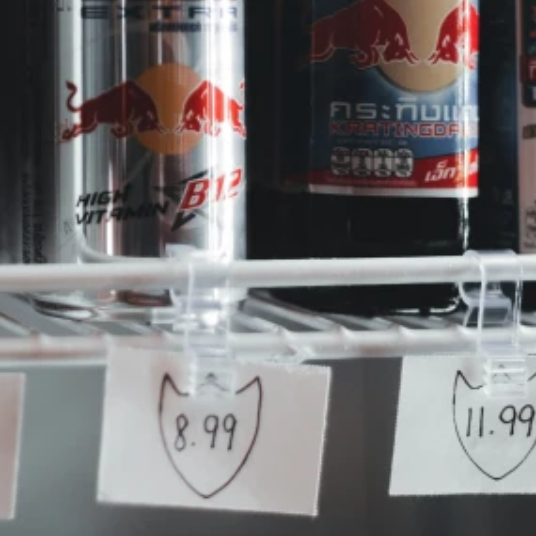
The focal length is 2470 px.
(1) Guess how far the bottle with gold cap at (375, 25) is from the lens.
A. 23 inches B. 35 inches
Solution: A.
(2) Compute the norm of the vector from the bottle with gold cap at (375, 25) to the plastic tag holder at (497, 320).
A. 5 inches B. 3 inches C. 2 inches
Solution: B.
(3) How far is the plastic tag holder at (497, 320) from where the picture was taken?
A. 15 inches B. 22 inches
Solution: B.
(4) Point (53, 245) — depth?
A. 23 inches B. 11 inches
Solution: A.
